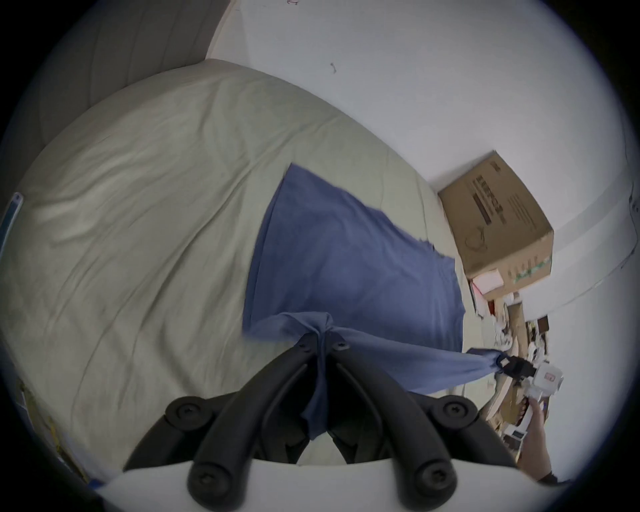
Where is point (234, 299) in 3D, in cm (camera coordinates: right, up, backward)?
(-9.7, -4.8, -19.8)

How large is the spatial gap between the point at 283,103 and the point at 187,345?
670 millimetres

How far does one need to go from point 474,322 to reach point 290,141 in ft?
3.04

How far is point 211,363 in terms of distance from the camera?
0.510 ft

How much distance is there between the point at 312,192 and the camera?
34.1cm

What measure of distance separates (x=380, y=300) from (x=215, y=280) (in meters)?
0.26

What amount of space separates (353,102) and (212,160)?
0.78m

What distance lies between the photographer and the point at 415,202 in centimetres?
64.6

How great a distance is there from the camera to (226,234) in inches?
8.77

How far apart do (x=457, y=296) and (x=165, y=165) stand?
0.82 m

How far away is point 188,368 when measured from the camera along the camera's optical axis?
14.0cm

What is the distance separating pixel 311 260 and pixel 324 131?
452 millimetres

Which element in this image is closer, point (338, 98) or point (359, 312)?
point (359, 312)

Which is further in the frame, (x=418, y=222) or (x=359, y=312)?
(x=418, y=222)

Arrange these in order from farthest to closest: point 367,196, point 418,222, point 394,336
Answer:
point 418,222 → point 367,196 → point 394,336

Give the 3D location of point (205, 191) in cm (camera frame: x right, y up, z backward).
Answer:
(-16.3, 9.3, -22.8)

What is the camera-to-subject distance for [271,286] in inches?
8.95

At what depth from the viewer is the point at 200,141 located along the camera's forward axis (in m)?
0.25

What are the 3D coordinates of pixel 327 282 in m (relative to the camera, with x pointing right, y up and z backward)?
(0.011, -0.038, -0.276)

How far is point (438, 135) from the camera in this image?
72.9 cm

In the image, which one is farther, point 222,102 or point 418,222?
point 418,222

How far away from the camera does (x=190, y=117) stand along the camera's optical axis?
0.852ft

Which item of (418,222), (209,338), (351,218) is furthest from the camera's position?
(418,222)
